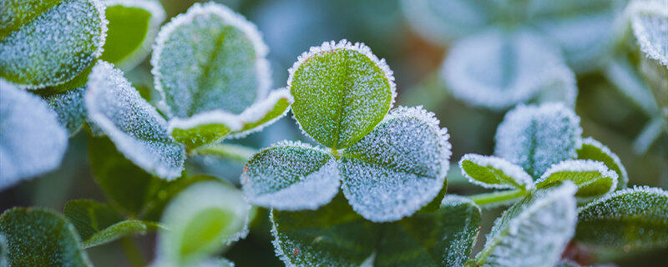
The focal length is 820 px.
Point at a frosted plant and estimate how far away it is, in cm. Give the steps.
Pixel: (543, 157)
Endpoints: (459, 160), (618, 158)
Apparent span = sqrt((618 - 459)^2 + (160 - 158)^2) = 159 px
Real span ≈ 1.9 cm
Distance = focal length * real span / apparent span = 820 * 1.9 / 159 = 9.8 cm
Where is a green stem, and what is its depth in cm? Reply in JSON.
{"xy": [228, 152], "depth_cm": 10.4}
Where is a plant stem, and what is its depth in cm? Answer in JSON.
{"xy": [498, 197], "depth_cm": 10.0}
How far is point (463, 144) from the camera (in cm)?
14.8
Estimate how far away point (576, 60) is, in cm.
14.3
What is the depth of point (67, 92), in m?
0.093
